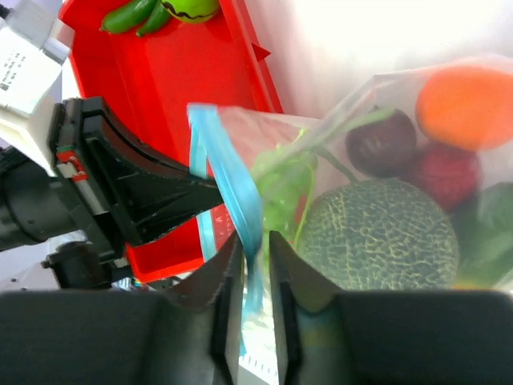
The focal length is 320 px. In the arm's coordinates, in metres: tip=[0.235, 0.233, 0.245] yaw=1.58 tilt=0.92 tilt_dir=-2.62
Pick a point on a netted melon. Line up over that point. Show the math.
Netted melon: at (374, 234)
Going straight down, the gripper lands at: (321, 213)
Offset right in the picture ≈ 0.037 m
Offset up in the picture ≈ -0.010 m
Picture right, in the arm's axes = (cos(yaw), sin(yaw)) = (cos(1.58), sin(1.58)) = (-0.009, 1.000)
Picture up, in the arm's axes = (-sin(yaw), cos(yaw)) = (-1.000, -0.009)
Move = offset right · picture right + offset up · picture up = 0.037 · (-0.009, 1.000) + (-0.010) · (-1.000, -0.009) = (0.010, 0.037) m
New position = tip + move = (0.235, 0.233) + (0.010, 0.037) = (0.245, 0.270) m
Length of the move = √(0.010² + 0.037²) = 0.038 m
Lined up before moving (within 0.02 m)? 0.038 ≥ 0.02, so no
